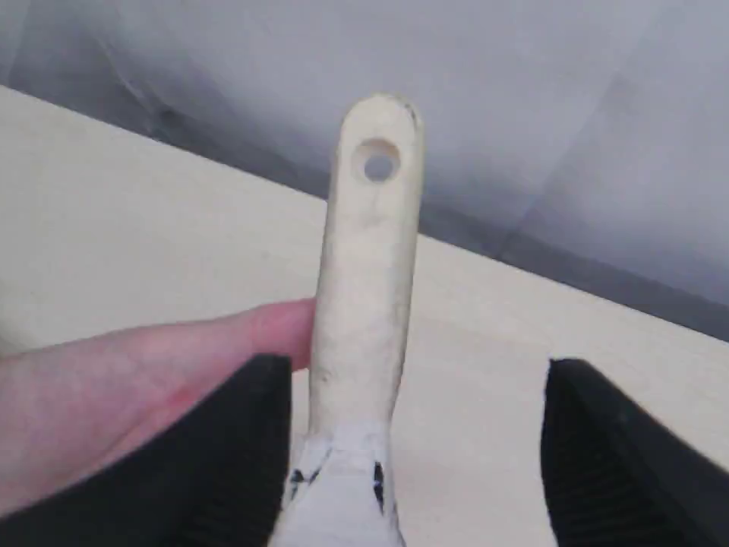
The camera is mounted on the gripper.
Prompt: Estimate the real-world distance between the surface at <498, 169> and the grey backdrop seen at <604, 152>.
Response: 2.3 in.

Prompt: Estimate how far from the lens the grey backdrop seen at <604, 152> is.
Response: 12.4 in.

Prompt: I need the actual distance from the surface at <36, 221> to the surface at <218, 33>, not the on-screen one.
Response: 5.5 in.

